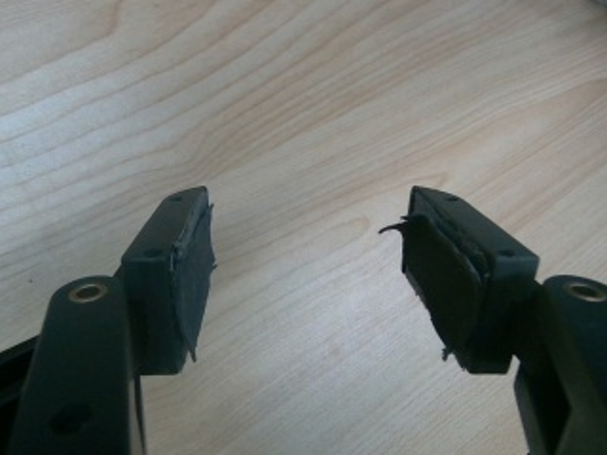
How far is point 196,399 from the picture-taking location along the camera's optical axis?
14.7cm

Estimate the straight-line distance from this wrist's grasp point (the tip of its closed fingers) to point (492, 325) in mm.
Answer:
48

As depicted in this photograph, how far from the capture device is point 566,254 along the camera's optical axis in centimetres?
21.8

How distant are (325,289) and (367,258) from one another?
2.4cm

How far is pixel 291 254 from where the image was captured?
0.170m

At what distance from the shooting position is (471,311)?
8.3cm

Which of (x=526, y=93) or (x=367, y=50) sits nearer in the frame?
(x=367, y=50)

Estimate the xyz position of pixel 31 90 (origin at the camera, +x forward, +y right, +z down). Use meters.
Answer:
(0.148, -0.103, -0.052)

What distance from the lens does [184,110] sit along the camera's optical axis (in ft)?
0.546

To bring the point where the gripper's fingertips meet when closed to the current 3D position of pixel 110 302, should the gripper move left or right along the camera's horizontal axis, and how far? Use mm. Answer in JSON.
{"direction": "left", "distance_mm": 37}

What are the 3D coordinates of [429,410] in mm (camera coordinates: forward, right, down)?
(176, 53, 77)

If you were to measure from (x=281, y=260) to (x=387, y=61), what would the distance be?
11.4cm

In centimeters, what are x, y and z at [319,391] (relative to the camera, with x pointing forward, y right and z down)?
(16.3, 0.6, 6.5)

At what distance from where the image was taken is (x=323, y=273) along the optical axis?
0.566ft

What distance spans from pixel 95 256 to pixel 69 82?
6.9cm

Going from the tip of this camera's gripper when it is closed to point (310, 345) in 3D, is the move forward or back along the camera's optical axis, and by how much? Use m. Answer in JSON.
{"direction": "forward", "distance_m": 0.053}

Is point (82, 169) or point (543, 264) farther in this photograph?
point (543, 264)

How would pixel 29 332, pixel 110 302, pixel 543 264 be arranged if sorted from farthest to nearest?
pixel 543 264 → pixel 29 332 → pixel 110 302

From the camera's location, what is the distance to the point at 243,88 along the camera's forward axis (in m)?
0.177

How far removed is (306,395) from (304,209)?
2.93 inches

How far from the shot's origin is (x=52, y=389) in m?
0.053

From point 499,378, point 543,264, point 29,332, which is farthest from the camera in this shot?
point 543,264

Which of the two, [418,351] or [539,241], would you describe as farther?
[539,241]

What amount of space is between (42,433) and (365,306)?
141 mm

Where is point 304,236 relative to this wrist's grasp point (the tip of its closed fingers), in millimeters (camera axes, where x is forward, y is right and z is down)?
(61, -3, 2)

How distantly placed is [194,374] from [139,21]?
0.472 ft

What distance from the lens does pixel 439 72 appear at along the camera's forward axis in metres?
0.214
